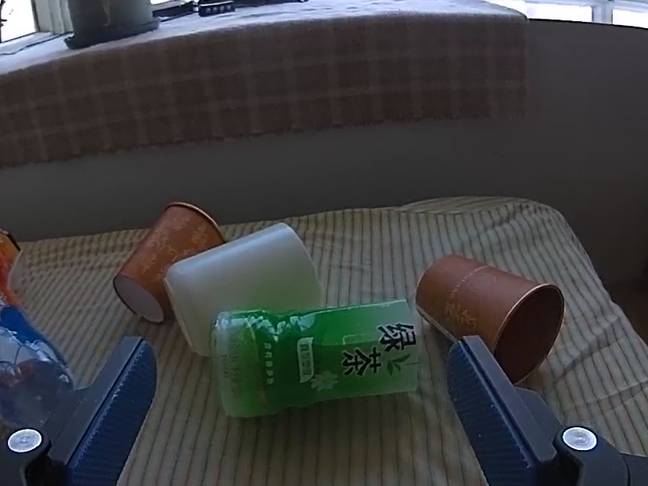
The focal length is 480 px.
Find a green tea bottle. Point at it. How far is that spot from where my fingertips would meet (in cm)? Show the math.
Where the fingertips would meet: pixel (307, 347), depth: about 12.9 cm
Green tea bottle: pixel (270, 360), depth: about 25.2 cm
Forward = object depth - fingertip depth = 25.2 - 12.9 = 12.3 cm
Right of the fingertips: about -1.9 cm
Down from the fingertips: about 4.2 cm
Total distance = sqrt(forward^2 + right^2 + down^2) = sqrt(12.3^2 + (-1.9)^2 + 4.2^2) = 13.1 cm
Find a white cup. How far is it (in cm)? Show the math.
Position in the image: (265, 268)
Edge pixels: (175, 315), (310, 257)
Apparent size = sqrt((310 - 175)^2 + (315 - 257)^2) = 147 px
Actual size: about 9.9 cm
Depth = focal length * actual size / apparent size = 480 * 9.9 / 147 = 32.3 cm
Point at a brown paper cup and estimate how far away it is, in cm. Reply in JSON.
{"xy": [466, 297], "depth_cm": 28.3}
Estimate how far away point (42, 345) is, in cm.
27.4
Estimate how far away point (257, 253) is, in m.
0.326
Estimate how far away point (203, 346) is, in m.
0.308
